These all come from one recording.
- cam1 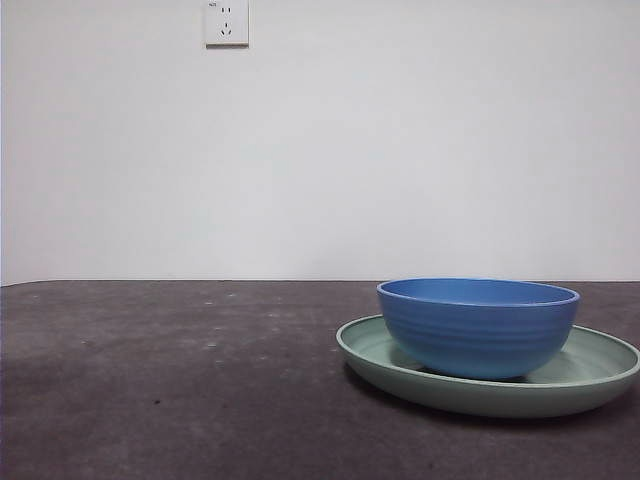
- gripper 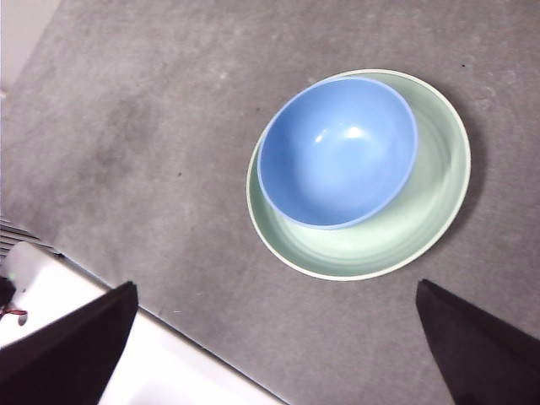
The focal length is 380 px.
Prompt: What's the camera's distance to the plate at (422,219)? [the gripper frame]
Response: About 315 mm.

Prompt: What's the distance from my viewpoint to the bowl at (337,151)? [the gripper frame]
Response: About 372 mm.

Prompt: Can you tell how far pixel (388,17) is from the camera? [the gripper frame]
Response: About 399 mm.

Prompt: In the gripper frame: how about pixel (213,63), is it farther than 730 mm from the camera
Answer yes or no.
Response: No.

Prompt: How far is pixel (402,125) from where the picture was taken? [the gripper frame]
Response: About 311 mm.

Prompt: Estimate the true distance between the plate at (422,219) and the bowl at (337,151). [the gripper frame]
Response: About 105 mm.

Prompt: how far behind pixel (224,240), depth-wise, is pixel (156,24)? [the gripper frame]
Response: About 170 mm.

